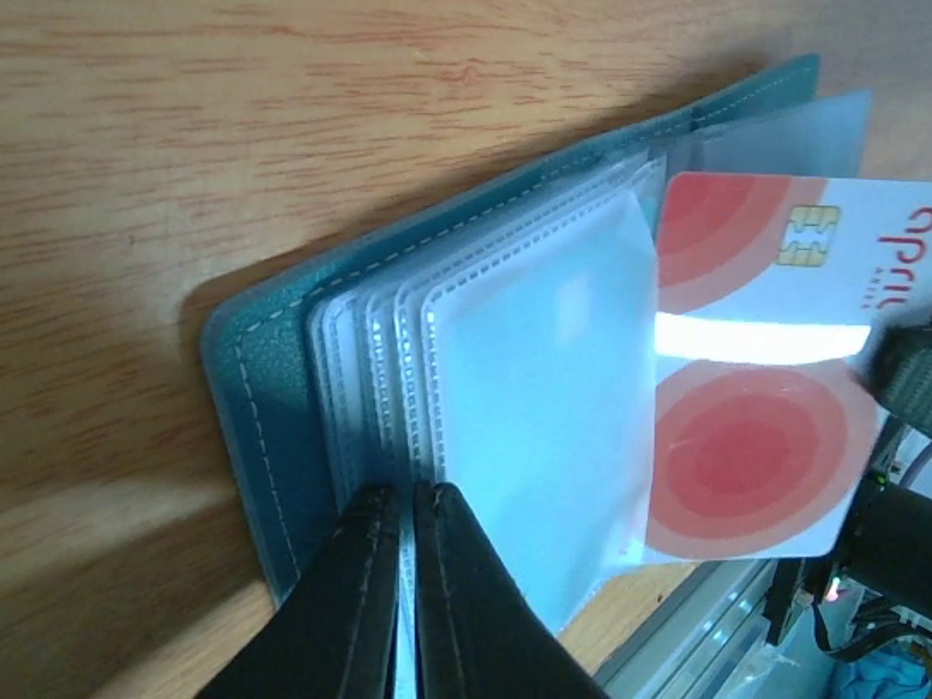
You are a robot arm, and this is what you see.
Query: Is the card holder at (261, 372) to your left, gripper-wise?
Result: yes
